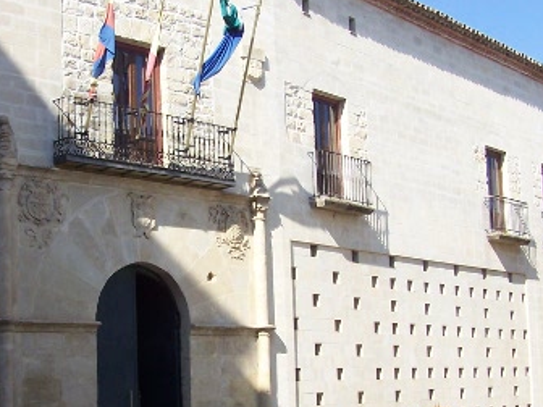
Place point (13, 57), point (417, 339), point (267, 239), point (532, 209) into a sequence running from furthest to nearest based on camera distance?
point (532, 209), point (417, 339), point (267, 239), point (13, 57)

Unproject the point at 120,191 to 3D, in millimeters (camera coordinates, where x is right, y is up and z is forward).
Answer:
(-2230, 182, 16494)

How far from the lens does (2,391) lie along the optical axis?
14.4m

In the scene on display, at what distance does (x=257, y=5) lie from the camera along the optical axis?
1905cm

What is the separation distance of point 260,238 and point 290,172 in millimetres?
1709

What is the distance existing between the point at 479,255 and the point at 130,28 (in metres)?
11.0

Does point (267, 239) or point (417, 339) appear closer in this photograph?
point (267, 239)

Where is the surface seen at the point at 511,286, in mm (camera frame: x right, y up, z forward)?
(5468, -1920, 26240)

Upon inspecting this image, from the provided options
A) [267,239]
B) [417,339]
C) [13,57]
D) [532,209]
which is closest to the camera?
[13,57]

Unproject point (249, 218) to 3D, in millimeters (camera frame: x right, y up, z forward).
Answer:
(-365, -256, 18620)

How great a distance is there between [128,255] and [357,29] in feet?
27.1

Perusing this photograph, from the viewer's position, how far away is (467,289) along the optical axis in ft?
80.8

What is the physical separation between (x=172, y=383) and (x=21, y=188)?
4263mm

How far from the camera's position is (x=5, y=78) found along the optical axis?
15310mm

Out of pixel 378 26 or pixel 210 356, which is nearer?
pixel 210 356

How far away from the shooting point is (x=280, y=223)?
63.3 feet

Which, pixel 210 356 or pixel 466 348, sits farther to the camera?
pixel 466 348

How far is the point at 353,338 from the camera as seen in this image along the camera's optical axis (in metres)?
20.7

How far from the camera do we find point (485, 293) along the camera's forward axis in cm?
2526

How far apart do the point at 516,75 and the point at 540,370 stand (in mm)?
7185

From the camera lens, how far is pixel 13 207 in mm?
14939

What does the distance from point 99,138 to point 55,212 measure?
142cm

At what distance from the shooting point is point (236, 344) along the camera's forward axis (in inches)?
710
